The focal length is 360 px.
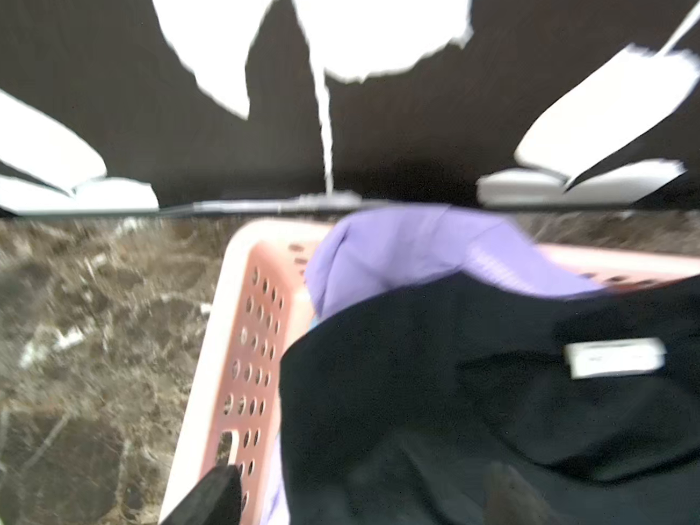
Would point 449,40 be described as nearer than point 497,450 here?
No

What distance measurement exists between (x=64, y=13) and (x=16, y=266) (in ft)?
0.65

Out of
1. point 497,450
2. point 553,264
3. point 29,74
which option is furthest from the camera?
point 29,74

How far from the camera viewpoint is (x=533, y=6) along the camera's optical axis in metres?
0.16

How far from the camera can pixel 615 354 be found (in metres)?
0.15

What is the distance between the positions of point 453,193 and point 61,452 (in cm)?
31.1

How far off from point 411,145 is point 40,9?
192mm

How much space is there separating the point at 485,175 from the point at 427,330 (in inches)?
5.89

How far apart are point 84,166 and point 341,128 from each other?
18.4 cm

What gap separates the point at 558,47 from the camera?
172mm

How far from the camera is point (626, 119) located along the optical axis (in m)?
0.21

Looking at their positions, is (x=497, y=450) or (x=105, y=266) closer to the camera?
(x=497, y=450)

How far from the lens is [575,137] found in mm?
224

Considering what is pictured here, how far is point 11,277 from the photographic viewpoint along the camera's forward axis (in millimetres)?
273

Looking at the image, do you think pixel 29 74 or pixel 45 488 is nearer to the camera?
pixel 29 74

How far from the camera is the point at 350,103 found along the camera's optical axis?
20.6cm

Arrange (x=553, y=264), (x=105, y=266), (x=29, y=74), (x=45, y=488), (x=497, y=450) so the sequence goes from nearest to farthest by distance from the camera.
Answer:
(x=497, y=450) → (x=553, y=264) → (x=29, y=74) → (x=45, y=488) → (x=105, y=266)

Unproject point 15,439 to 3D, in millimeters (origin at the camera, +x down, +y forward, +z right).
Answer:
(105, 231, -213)

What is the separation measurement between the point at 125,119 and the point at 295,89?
0.11m

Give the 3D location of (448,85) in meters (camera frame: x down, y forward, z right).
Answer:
(-0.087, 0.193, 0.053)

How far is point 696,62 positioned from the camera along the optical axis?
177 millimetres

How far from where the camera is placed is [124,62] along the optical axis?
185 millimetres

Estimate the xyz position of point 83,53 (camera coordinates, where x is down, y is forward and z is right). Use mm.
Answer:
(-95, 181, -130)
